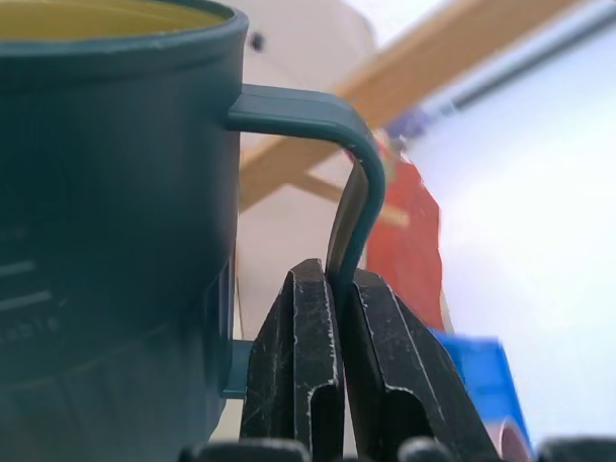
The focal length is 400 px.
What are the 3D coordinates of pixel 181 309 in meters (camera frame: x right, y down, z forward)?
(-0.025, 0.015, 0.078)

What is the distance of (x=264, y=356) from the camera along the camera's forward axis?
0.064 meters

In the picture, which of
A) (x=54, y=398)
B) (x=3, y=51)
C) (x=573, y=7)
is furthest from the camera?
(x=573, y=7)

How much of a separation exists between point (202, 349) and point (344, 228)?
0.139ft

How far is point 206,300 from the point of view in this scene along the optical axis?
0.272 feet

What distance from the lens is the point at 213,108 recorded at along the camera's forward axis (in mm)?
66

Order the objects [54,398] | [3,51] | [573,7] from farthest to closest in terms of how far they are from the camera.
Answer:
[573,7] > [54,398] > [3,51]

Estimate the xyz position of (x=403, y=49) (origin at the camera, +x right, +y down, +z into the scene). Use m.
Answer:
(0.035, -0.066, 0.145)

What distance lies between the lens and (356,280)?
3.12 inches

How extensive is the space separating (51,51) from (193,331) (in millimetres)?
57

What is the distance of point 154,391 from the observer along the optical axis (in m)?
0.082

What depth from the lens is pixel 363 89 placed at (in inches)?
6.13

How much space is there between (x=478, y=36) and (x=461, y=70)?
0.039 feet

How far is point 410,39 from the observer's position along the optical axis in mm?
144

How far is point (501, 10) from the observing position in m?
0.130

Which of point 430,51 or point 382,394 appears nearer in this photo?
point 382,394

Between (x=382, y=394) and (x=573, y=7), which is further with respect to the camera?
(x=573, y=7)

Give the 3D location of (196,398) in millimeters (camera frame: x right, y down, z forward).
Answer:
(-27, 41, 96)

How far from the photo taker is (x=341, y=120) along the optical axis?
0.224 ft

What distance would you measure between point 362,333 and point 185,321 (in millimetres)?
36

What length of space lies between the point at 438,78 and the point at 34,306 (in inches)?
5.62

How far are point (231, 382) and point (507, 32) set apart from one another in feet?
0.463
